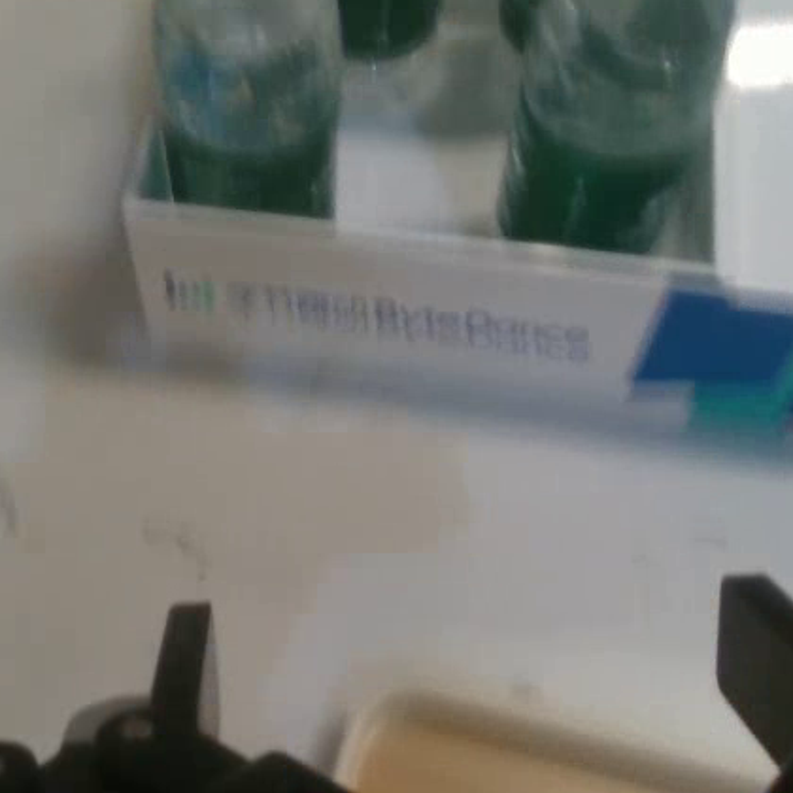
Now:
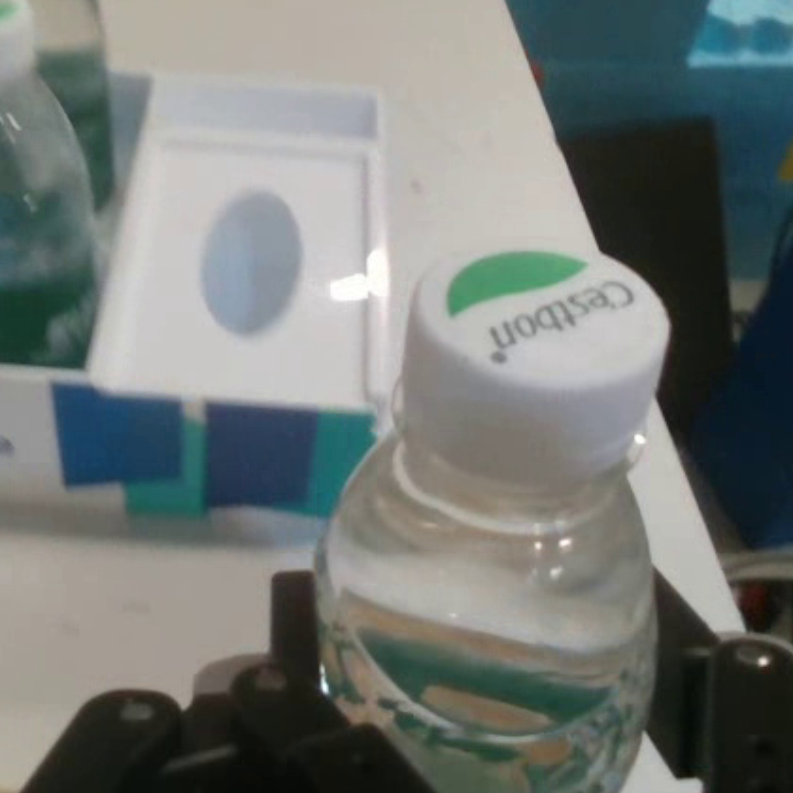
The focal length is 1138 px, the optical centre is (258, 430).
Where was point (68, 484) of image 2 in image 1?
[630, 387]
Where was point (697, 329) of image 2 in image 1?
out of view
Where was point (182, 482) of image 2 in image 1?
[767, 394]
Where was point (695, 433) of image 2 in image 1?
out of view
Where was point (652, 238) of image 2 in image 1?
out of view
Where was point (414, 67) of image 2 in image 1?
out of view
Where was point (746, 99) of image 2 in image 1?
out of view
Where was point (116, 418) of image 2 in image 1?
[728, 326]
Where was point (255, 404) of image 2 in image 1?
out of view
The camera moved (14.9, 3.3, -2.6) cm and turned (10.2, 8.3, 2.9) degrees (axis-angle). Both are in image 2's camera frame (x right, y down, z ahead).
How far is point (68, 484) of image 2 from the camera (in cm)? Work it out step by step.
In image 1: (630, 387)
Lens distortion: small
With the camera's turn undone = (630, 387) rotated by (-10.2, -8.3, -2.9) degrees = (459, 575)
Shift in x = 459 - 68 = 391 px
Pixels from centre = 459 - 258 = 201 px
Depth = (focal length × move right - pixels from centre × move ahead) / shift = (1138 × 14.9 - 201 × (-2.6)) / 391 = (16956.2 - (-522.6)) / 391 = 17478.8 / 391 = 44.7 cm
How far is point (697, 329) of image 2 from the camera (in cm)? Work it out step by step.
In image 1: out of view, so can't triangulate
Estimated depth ≈ 129.6 cm
